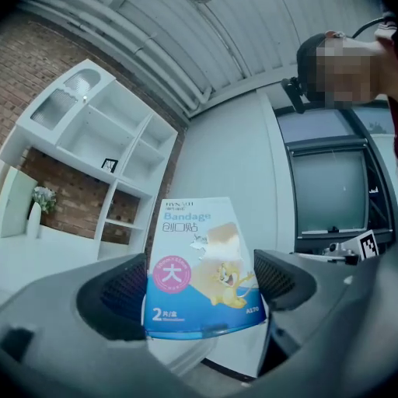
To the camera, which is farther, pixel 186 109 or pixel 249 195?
pixel 186 109

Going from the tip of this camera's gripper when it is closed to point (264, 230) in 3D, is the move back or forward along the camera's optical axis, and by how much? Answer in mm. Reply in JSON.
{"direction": "forward", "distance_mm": 518}

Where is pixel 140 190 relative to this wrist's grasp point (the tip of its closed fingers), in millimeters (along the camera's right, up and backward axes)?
(-398, 107, -623)

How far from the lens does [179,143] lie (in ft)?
4.75

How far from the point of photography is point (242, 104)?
1.11 m

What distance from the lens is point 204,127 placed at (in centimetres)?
136.0

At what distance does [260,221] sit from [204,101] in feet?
4.70

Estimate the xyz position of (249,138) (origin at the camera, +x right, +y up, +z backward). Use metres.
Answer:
(0.439, 0.519, -0.900)

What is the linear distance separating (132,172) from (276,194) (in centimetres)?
108.7

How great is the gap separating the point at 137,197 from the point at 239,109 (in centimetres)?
143.1

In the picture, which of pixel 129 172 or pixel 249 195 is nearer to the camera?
pixel 249 195

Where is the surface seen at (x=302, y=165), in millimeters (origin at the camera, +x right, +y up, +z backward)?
(956, 306, -864)

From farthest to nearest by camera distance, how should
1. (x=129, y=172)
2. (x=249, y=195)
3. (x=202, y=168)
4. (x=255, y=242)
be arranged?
1. (x=202, y=168)
2. (x=129, y=172)
3. (x=249, y=195)
4. (x=255, y=242)

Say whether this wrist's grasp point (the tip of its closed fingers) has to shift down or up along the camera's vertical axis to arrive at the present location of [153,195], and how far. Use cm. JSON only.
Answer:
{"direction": "up", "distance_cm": 7.8}

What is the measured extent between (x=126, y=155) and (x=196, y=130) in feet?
3.59

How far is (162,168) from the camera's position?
2.937 feet

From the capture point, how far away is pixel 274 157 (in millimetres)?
715

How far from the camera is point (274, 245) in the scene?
1.863 ft

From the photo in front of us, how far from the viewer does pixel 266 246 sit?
0.59 metres

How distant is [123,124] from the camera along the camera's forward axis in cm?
81.5

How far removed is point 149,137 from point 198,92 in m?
0.78

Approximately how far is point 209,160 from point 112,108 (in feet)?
3.31

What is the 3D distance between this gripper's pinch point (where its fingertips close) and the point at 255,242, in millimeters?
654

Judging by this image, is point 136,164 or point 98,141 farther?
point 136,164

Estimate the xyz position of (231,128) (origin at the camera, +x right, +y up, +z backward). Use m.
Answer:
(0.331, 0.720, -1.072)

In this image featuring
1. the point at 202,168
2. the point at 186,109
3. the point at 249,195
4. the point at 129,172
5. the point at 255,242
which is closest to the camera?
the point at 255,242

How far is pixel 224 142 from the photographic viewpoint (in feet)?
3.48
